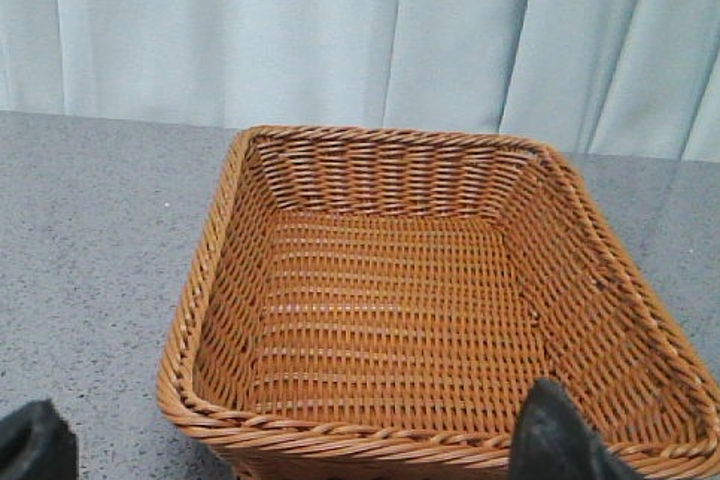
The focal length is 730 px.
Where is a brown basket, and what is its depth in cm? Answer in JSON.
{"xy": [388, 282], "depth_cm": 48.3}
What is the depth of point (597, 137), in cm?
72.8
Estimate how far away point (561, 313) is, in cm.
43.1
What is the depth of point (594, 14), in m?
0.658
